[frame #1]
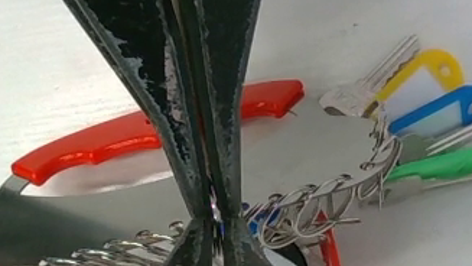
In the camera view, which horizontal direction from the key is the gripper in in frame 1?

Left.

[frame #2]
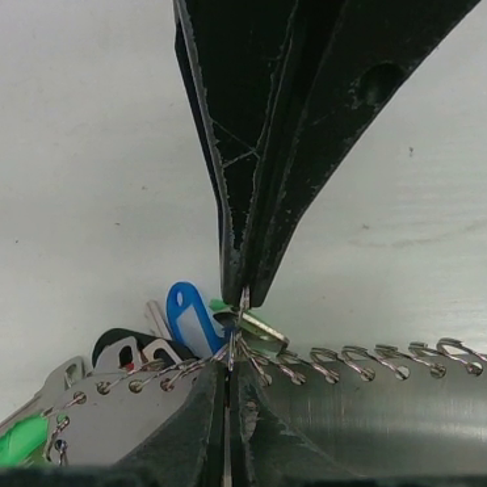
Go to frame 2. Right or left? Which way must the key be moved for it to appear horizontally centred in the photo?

Right.

